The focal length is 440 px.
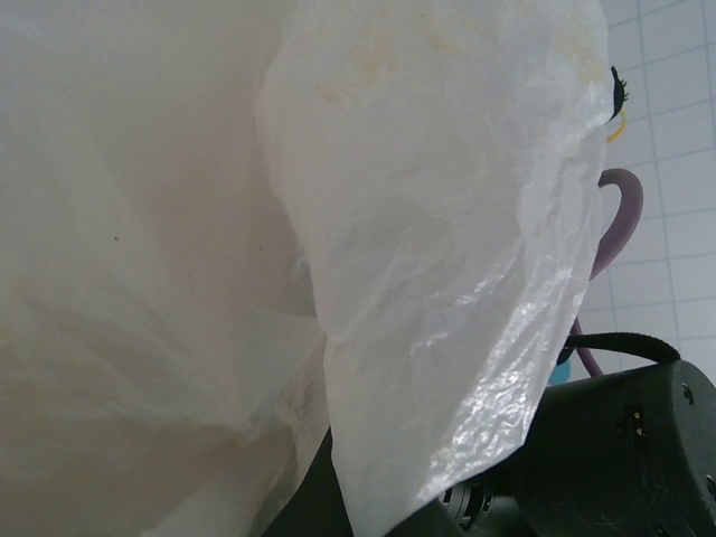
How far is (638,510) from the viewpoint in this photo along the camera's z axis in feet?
0.430

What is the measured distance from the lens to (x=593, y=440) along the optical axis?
144 millimetres

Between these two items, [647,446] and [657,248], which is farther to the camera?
[657,248]

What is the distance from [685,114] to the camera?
2.059ft

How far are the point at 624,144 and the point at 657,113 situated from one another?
0.058 m

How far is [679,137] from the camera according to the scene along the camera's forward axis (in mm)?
634

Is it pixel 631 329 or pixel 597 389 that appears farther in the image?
pixel 631 329

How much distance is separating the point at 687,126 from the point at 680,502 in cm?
69.4

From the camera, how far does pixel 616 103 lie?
0.657 metres

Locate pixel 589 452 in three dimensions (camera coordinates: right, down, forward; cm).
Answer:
(7.7, 6.0, 14.3)

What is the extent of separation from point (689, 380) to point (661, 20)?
27.54 inches

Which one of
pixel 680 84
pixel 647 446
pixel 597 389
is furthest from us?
pixel 680 84

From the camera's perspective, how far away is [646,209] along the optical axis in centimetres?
66.3

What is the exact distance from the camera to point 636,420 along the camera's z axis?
0.137m

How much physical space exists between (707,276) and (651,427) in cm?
67.4

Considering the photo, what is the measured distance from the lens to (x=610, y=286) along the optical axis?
69.7 centimetres

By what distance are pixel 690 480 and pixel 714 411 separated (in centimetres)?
4.0

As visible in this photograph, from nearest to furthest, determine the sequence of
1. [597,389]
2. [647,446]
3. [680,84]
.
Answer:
[647,446] < [597,389] < [680,84]

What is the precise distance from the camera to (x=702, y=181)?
0.632 meters

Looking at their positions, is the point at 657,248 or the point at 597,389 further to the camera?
the point at 657,248

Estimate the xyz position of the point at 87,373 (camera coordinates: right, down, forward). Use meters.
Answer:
(-0.087, 0.033, 0.141)

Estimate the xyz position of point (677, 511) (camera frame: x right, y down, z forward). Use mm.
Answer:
(91, 68, 123)
